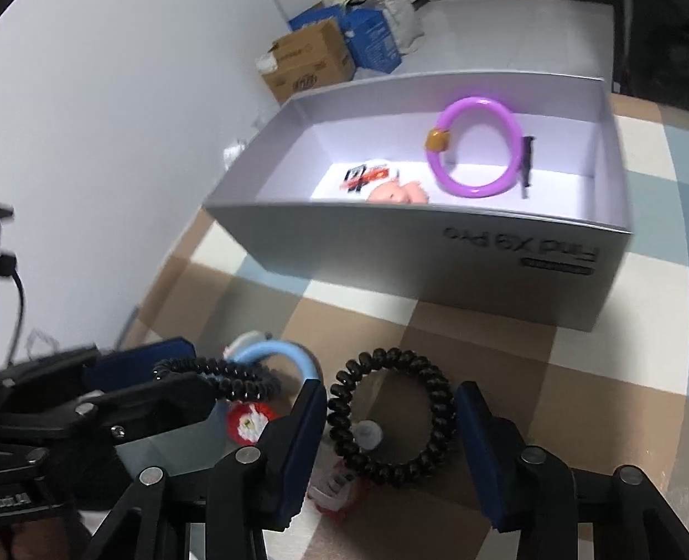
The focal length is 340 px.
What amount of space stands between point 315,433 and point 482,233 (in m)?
0.079

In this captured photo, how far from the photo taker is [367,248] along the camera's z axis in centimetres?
13.0

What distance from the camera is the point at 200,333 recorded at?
0.675ft

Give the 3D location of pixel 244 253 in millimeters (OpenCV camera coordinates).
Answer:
(-69, -18, 227)

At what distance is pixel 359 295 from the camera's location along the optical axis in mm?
168

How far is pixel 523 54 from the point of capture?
3.191 ft

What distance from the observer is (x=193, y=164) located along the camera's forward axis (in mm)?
962

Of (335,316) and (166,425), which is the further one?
(335,316)

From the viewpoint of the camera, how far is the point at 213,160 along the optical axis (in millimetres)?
1013

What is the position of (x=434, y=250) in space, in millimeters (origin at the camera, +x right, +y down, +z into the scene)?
(30, -10, 111)

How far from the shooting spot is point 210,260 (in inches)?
9.52

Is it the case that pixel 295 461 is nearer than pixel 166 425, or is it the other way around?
pixel 295 461

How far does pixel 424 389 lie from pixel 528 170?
4.52 inches

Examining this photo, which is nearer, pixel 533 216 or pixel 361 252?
pixel 533 216

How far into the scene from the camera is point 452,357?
0.131 meters

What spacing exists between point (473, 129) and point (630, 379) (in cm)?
14.4

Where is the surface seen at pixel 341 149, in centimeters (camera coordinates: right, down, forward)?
(-0.4, -8.9, 22.1)

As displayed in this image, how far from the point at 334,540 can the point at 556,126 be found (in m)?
0.214

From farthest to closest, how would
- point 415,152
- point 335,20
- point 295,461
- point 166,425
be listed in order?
1. point 335,20
2. point 415,152
3. point 166,425
4. point 295,461

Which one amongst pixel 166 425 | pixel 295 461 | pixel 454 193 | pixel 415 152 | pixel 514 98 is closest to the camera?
pixel 295 461

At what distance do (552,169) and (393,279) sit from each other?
0.359 feet

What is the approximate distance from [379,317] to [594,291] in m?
0.094

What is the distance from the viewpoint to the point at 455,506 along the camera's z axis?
0.099 meters
